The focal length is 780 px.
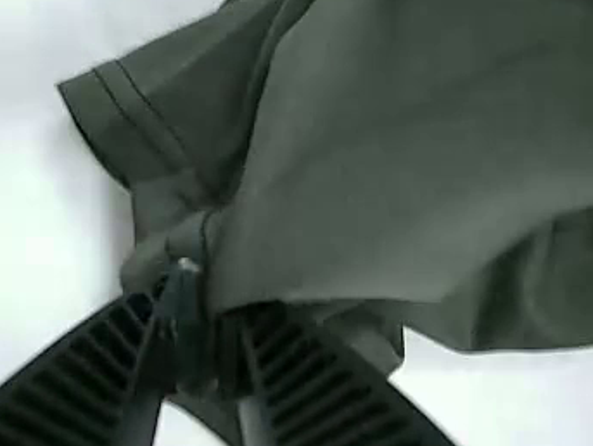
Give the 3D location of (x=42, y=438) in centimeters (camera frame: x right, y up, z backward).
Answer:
(-3.0, -2.6, -9.3)

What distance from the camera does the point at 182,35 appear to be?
0.701 ft

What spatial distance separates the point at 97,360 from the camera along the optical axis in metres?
0.109

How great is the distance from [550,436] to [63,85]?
0.186 meters

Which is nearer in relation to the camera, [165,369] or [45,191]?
[165,369]

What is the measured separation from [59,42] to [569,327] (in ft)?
0.562

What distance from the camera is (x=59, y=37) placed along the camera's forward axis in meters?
0.236

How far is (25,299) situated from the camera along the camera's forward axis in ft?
0.849

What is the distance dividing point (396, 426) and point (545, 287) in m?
0.135

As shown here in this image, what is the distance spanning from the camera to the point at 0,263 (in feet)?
0.840

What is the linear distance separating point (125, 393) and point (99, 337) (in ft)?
0.048

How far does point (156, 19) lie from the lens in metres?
0.232

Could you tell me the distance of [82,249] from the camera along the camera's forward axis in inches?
9.96

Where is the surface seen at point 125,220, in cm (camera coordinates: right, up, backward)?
(-5.5, 0.1, -24.9)

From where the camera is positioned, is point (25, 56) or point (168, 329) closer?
point (168, 329)

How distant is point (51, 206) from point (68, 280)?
2.6 cm

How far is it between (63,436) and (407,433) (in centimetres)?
4.1

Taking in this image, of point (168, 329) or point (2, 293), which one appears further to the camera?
point (2, 293)

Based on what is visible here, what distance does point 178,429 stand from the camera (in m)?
0.266

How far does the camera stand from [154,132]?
0.708ft

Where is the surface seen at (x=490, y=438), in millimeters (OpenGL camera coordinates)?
(61, -68, -258)
